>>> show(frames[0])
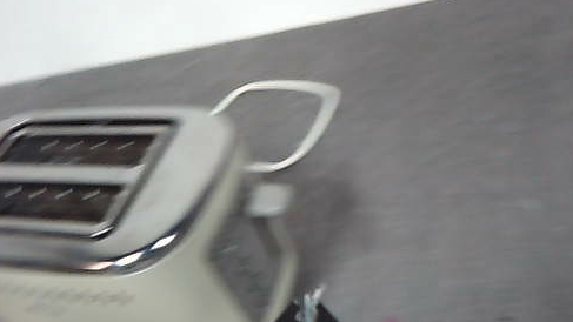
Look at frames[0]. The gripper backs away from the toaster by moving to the right.
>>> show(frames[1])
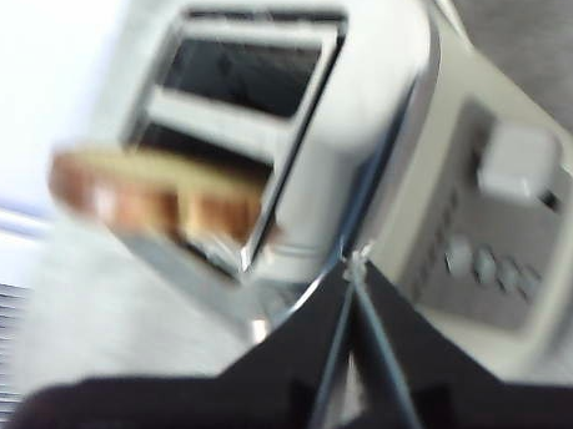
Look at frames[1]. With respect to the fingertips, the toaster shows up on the right side of the frame.
